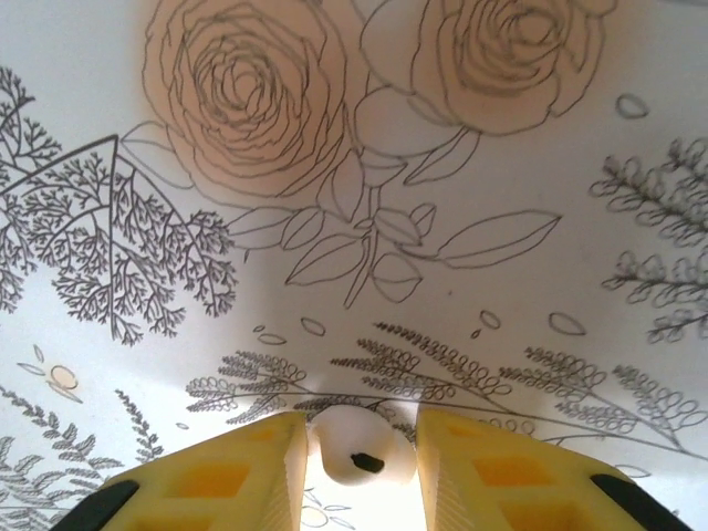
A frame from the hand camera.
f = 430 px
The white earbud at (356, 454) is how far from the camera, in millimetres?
90 mm
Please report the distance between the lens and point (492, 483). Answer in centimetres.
7.1 cm
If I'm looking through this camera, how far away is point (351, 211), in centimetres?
7.7 cm
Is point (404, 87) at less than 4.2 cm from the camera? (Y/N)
N
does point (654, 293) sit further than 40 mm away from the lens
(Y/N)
Y
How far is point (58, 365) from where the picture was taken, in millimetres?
109 mm
